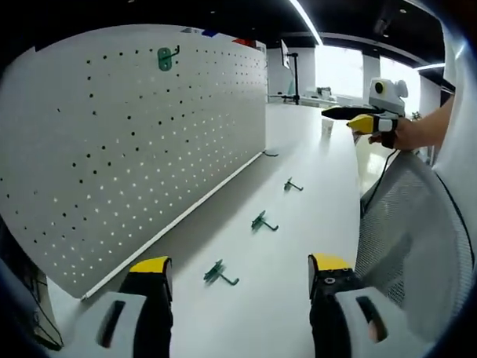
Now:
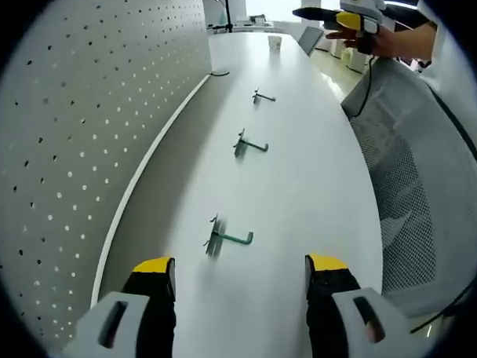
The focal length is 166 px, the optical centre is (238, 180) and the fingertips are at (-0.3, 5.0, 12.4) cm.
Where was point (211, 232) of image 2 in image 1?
[212, 267]
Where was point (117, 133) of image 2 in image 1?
[164, 180]
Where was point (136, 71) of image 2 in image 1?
[198, 134]
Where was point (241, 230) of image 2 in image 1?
[232, 275]
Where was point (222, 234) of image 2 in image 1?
[220, 273]
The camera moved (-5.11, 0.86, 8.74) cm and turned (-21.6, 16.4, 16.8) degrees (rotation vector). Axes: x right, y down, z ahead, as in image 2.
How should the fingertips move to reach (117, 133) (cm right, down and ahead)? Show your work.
Same point in image 1: (164, 180)
Lens distortion: too large to triangulate
Depth ≈ 16.6 cm
Right of the camera ≈ -15.6 cm
Down from the camera ≈ -6.1 cm
From the fingertips = (right, down, depth) − fingertips = (-15.6, -6.1, 16.6) − (-0.3, 5.0, 12.4) = (-15.3, -11.1, 4.2) cm
If I closed now, would that point be between the fingertips? no
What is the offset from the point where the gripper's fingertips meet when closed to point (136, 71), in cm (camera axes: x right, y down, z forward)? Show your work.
Same point in image 1: (198, 134)
Lens distortion: too large to triangulate
Depth ≈ 16.5 cm
Right of the camera ≈ -14.5 cm
Down from the camera ≈ -15.6 cm
From the fingertips = (right, down, depth) − fingertips = (-14.5, -15.6, 16.5) − (-0.3, 5.0, 12.4) = (-14.2, -20.6, 4.1) cm
If I closed now, would that point be between the fingertips? no
